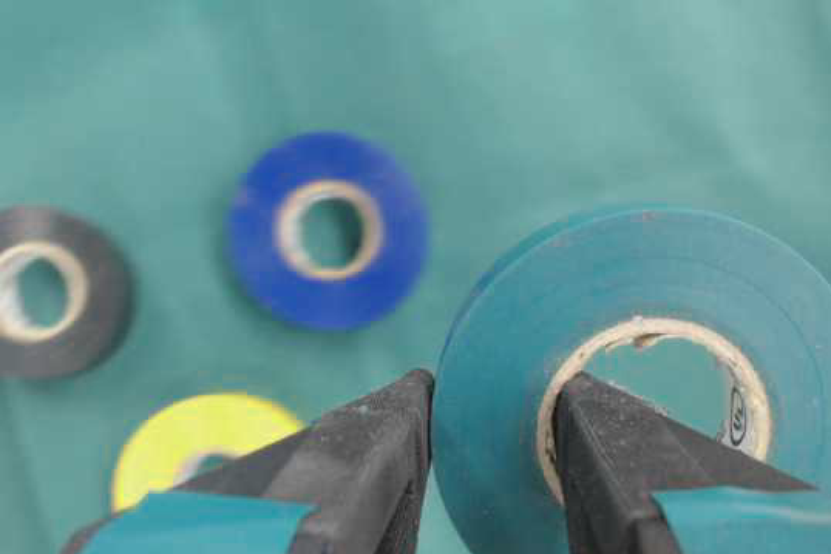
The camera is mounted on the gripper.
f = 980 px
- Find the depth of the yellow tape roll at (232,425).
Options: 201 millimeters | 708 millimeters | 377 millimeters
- 377 millimeters
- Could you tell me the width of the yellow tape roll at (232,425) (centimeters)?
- 2.4 centimeters
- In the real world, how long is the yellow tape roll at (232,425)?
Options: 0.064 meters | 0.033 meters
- 0.064 meters
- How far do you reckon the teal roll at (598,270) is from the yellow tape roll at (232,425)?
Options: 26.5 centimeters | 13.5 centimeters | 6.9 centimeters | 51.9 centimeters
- 26.5 centimeters
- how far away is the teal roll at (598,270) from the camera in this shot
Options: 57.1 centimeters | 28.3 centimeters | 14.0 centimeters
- 14.0 centimeters
